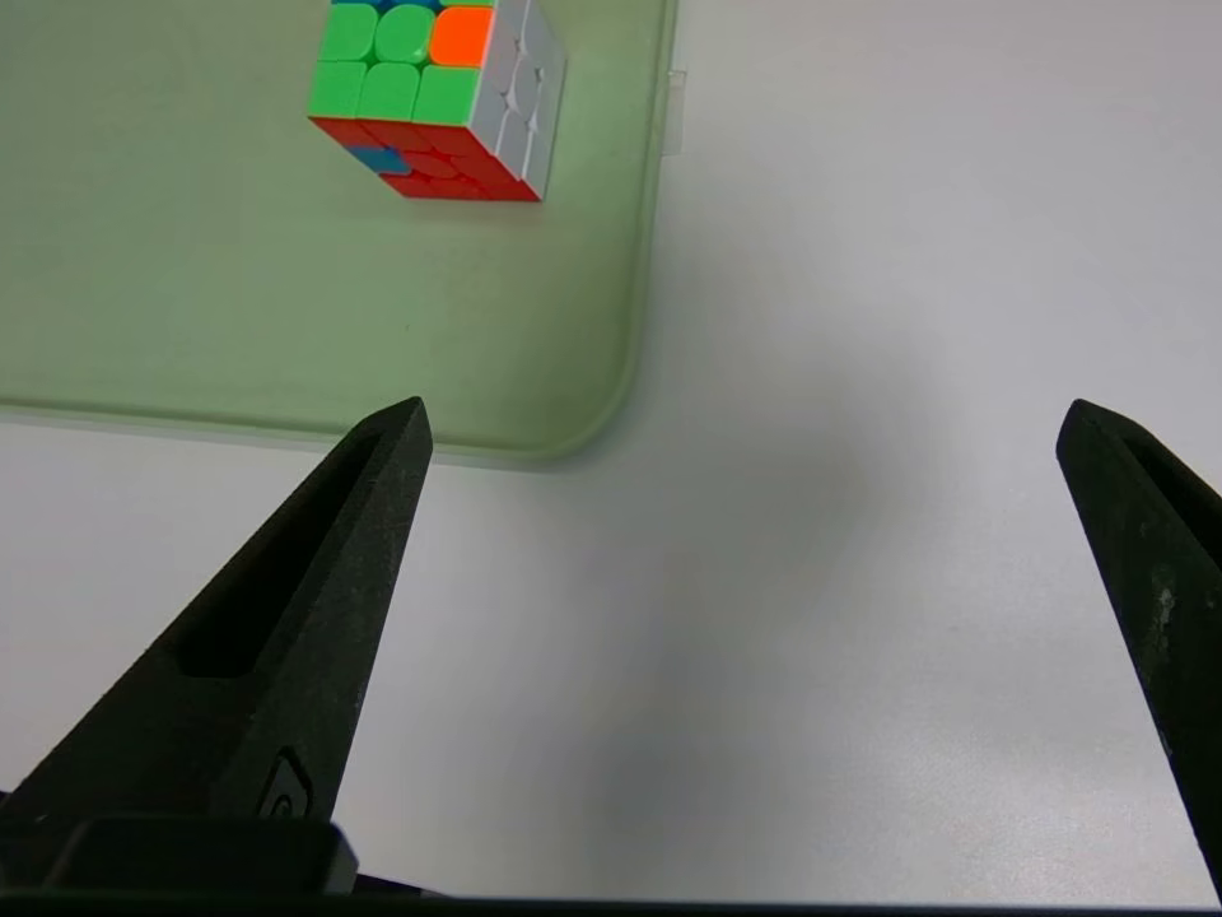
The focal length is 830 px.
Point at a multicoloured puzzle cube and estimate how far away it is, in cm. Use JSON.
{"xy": [439, 78], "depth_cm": 23.7}
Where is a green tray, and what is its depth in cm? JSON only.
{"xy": [134, 256], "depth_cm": 32.3}
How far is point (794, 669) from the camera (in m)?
0.25
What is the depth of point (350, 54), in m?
0.24
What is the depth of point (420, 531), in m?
0.28
